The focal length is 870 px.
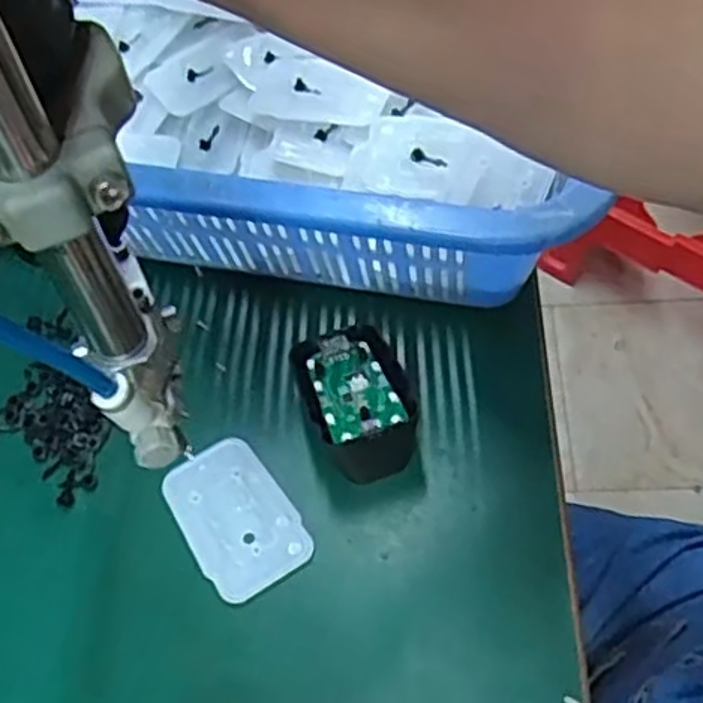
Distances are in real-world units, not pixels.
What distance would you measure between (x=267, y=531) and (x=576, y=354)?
93.9 centimetres

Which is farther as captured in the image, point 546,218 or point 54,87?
point 546,218

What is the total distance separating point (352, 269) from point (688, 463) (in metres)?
0.873

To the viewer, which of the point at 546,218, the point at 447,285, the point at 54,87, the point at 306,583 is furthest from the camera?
the point at 447,285

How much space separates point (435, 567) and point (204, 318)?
0.566 feet

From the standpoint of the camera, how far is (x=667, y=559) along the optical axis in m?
0.511

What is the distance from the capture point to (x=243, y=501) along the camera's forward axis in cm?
38.1

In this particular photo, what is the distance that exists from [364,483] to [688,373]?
94.9cm

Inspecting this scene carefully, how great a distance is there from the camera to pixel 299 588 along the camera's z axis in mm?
359

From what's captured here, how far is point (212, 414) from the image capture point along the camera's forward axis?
0.405 metres

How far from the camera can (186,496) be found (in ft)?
1.259

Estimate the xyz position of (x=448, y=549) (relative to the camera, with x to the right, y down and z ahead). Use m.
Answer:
(0.041, 0.084, 0.366)

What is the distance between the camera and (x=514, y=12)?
19.2 cm

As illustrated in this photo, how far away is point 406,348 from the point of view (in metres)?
0.427

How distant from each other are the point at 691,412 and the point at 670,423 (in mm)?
35

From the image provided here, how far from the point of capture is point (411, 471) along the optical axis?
0.387 meters

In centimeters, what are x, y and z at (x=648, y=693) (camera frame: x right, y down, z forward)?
(12.3, 14.2, 35.4)

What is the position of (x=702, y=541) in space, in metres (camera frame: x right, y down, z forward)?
(0.217, 0.118, 0.532)

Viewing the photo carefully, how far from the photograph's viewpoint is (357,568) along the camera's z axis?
0.363 metres

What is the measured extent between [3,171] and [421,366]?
288 millimetres

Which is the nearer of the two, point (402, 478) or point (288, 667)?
point (288, 667)

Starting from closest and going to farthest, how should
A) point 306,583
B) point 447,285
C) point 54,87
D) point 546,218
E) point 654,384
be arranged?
point 54,87 < point 546,218 < point 306,583 < point 447,285 < point 654,384
